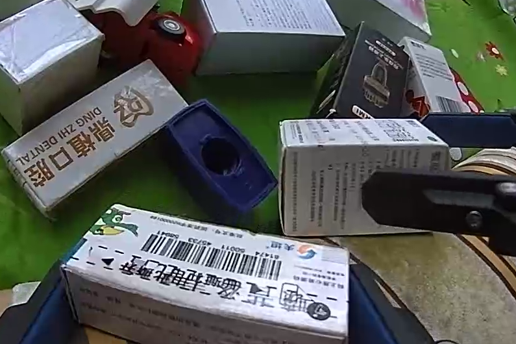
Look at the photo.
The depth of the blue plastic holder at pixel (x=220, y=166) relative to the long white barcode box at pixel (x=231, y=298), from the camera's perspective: farther.
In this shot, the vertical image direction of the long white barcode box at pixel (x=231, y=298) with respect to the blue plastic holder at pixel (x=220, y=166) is down.
